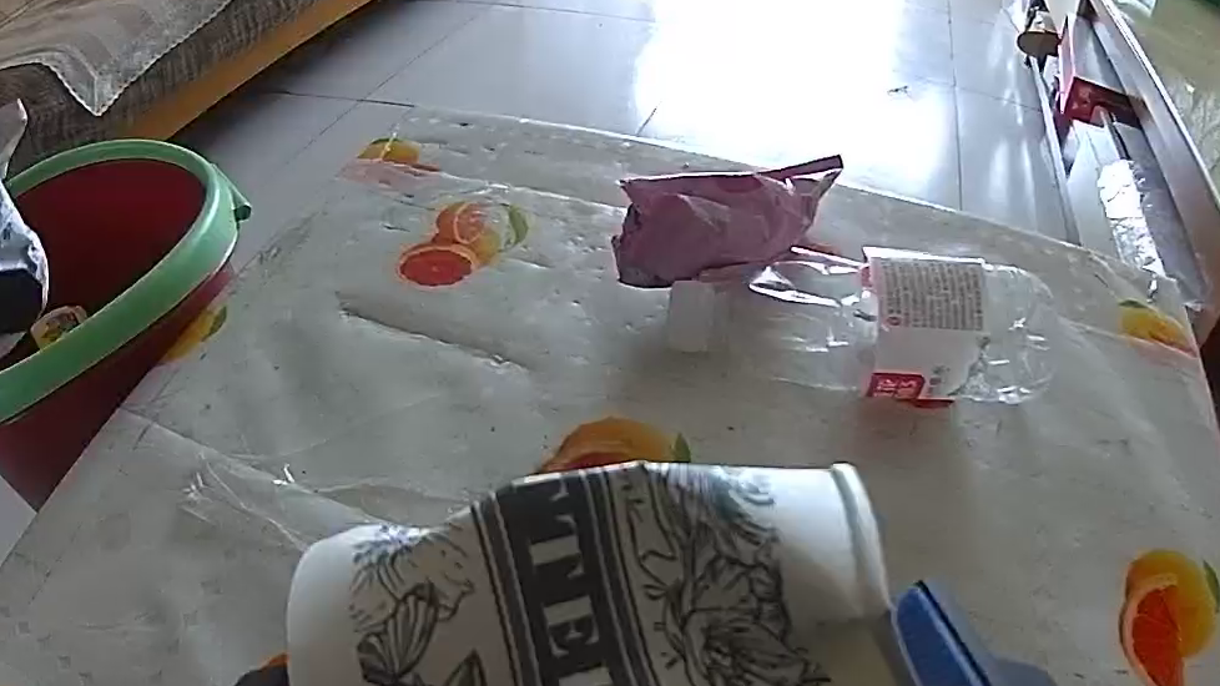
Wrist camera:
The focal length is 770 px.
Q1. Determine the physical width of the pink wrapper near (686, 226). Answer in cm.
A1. Roughly 4.5 cm.

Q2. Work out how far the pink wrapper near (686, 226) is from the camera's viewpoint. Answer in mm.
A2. About 331 mm.

